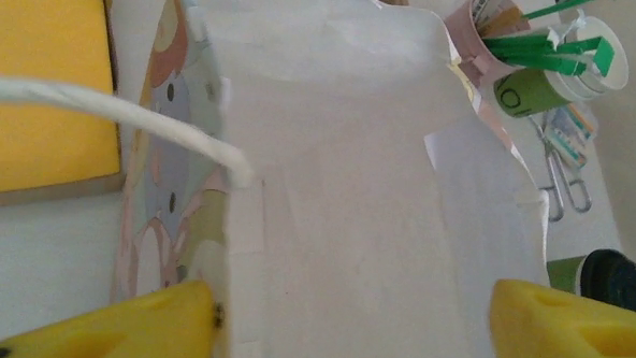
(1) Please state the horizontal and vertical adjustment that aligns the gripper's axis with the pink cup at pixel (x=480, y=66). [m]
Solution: Right: 0.133 m / down: 0.039 m.
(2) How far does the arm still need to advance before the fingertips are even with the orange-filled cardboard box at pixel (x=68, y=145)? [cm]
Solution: 20.1 cm.
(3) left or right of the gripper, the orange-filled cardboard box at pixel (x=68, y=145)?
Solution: Left.
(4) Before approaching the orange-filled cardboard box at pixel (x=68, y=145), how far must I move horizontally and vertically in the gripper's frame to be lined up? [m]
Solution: Left: 0.202 m / down: 0.059 m.
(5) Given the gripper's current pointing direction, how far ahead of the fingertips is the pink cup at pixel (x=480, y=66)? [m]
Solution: 0.348 m.
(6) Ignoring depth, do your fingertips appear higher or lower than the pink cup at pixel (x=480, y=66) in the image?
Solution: Lower.
